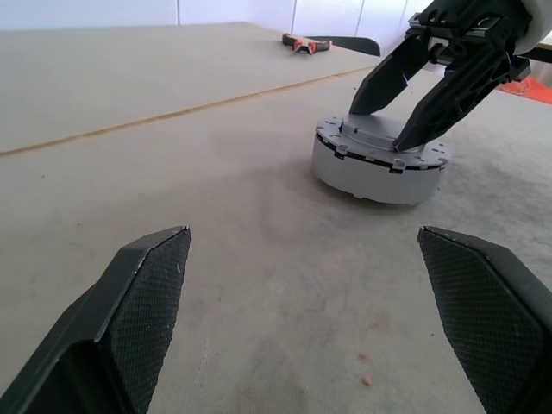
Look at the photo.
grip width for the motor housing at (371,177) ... 3.5 in
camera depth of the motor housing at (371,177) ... 8.5 in
